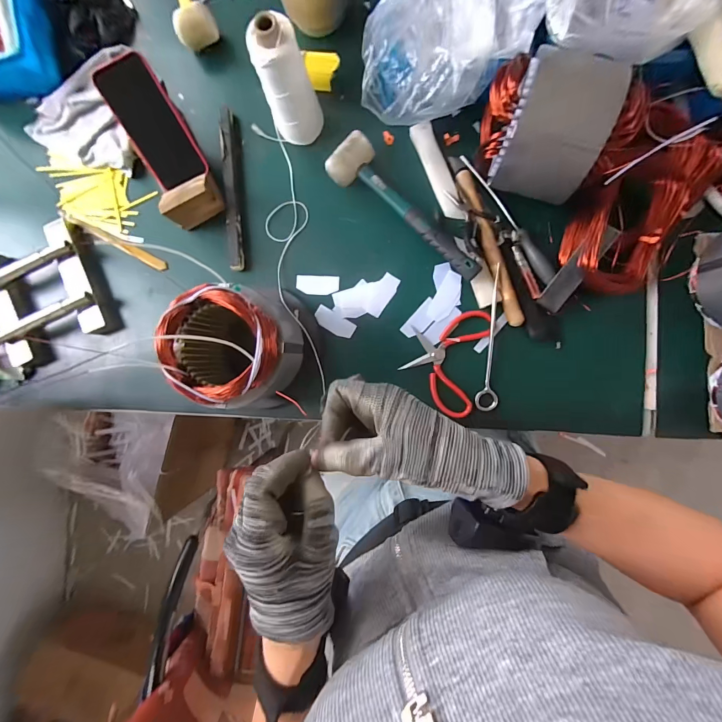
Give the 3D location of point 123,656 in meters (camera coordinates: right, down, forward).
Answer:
(-0.804, 1.002, 1.192)

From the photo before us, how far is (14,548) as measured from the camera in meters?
1.110

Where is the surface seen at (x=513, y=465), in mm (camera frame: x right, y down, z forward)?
(101, 69, 232)

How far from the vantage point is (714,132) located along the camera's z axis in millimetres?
455

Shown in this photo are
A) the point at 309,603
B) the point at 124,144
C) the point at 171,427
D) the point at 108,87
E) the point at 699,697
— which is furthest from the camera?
the point at 171,427

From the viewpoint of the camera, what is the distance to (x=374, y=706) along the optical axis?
182mm

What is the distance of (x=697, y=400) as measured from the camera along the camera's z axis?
20.30 inches

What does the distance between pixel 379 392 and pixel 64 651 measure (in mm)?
1625

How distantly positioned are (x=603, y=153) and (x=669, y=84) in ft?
0.597

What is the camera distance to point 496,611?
0.617ft

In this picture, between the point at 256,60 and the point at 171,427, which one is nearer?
the point at 256,60

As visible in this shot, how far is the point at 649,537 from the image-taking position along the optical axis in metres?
0.246

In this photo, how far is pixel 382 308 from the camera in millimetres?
567

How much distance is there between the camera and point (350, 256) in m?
0.600

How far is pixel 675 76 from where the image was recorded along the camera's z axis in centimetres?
46.3

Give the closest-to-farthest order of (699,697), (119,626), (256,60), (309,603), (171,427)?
(699,697) → (309,603) → (256,60) → (171,427) → (119,626)

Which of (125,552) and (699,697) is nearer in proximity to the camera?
(699,697)

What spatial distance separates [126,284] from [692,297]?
878mm

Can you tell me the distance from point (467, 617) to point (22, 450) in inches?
57.23

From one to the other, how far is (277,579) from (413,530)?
0.405 feet

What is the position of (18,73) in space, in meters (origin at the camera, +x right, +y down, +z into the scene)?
(-0.581, -0.488, 0.597)

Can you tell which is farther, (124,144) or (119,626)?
(119,626)

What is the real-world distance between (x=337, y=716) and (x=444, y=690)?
6.1 cm
